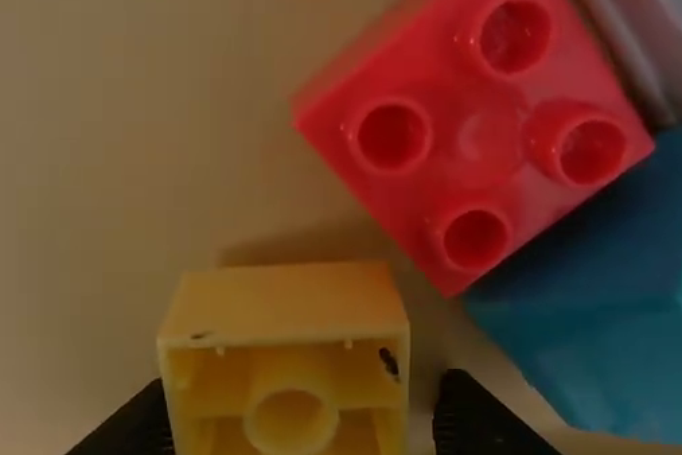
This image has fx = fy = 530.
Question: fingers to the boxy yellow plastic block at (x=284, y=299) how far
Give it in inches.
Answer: 1.2

